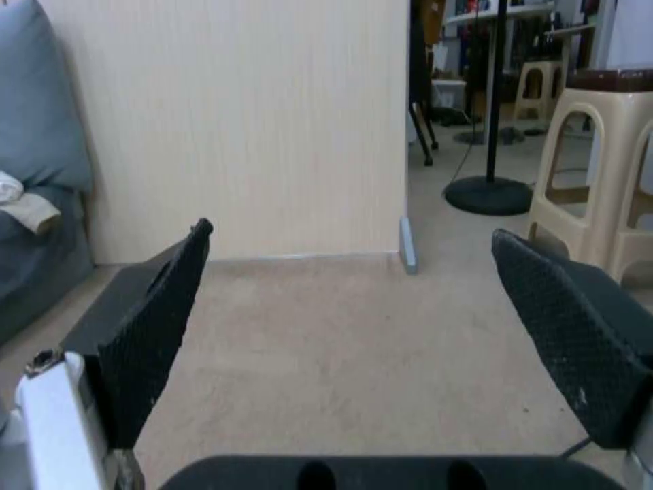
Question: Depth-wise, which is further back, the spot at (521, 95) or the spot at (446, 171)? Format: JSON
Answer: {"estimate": "spot at (521, 95)"}

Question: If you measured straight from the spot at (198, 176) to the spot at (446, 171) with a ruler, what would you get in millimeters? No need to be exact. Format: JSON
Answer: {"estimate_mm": 1451}

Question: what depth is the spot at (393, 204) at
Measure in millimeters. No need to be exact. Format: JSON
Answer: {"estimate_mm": 1154}

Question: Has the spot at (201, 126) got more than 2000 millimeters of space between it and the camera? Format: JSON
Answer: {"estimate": false}

